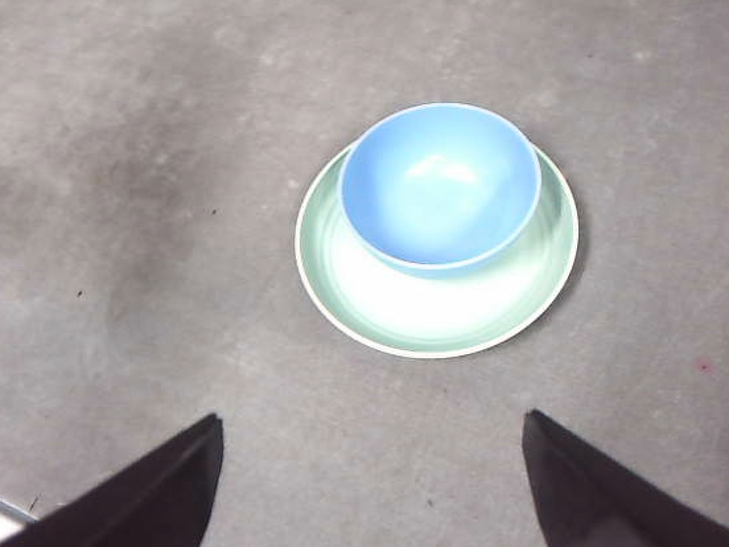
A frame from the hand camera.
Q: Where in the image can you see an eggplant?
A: not in the image
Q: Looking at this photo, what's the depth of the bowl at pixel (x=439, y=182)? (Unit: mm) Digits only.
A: 470
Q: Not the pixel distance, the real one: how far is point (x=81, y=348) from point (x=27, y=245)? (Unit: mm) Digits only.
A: 119
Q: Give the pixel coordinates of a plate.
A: (x=428, y=304)
